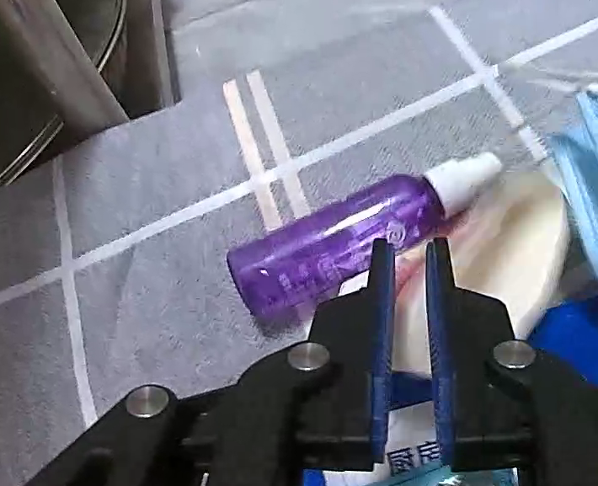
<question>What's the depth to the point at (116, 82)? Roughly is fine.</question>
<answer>0.38 meters</answer>
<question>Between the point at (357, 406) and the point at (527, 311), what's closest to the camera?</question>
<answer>the point at (357, 406)</answer>
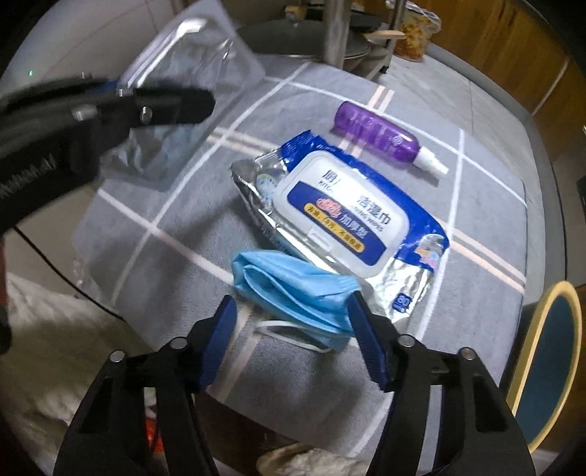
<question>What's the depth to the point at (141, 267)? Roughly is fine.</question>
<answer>0.17 meters</answer>
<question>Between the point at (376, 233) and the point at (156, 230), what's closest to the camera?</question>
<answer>the point at (376, 233)</answer>
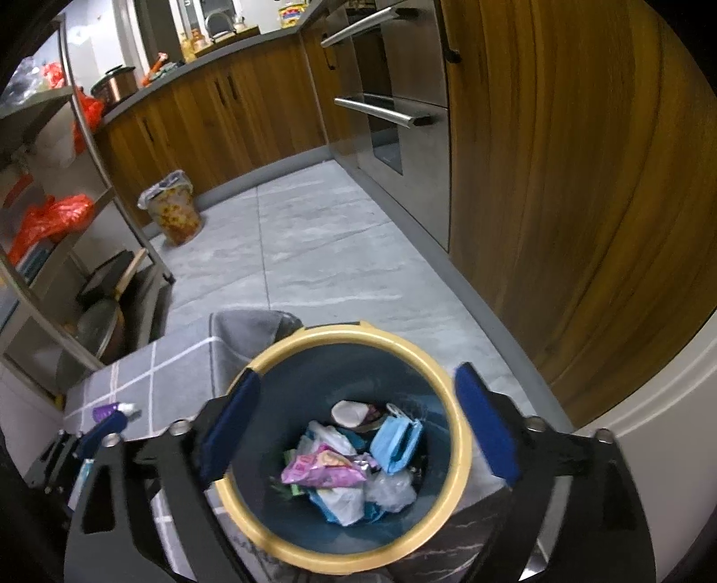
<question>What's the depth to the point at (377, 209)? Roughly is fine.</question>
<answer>0.95 meters</answer>
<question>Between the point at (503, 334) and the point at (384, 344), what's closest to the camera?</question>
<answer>the point at (384, 344)</answer>
